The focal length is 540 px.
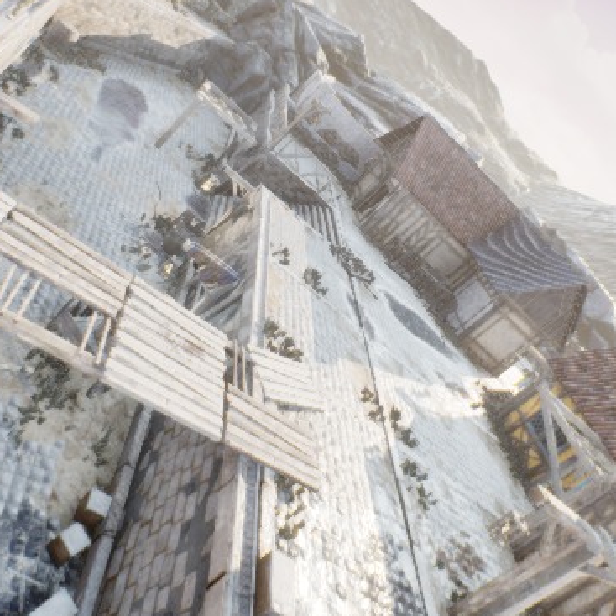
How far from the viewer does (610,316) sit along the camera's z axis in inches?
1552

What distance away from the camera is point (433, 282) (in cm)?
2487

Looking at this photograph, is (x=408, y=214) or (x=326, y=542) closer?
(x=326, y=542)

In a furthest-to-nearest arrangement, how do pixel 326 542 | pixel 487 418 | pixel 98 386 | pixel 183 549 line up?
1. pixel 487 418
2. pixel 98 386
3. pixel 326 542
4. pixel 183 549

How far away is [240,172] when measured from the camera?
23.1 m

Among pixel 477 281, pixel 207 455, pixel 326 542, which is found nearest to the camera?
pixel 326 542

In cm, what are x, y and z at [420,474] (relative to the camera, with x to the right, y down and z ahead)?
(267, 376, 1331)

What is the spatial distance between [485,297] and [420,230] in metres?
4.39

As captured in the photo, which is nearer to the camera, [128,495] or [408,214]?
[128,495]

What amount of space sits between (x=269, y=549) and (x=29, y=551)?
4.07m

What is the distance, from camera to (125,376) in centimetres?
781

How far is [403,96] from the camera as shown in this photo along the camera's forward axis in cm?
4370

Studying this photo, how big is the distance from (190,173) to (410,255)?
11.1 meters

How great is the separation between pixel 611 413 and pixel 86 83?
23.3m

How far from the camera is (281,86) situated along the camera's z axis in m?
33.5

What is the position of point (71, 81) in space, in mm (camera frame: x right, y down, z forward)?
(-9468, -9167, 20662)

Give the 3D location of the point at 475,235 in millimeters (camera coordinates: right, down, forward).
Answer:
(8477, -3780, 26478)

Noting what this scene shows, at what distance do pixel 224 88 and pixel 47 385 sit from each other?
2738 cm

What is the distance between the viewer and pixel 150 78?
91.4 ft

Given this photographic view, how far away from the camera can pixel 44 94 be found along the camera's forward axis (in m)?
18.4

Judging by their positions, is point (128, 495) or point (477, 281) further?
point (477, 281)

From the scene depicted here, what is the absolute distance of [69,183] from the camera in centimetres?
1622

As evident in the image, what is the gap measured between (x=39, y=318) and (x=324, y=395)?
6.51m
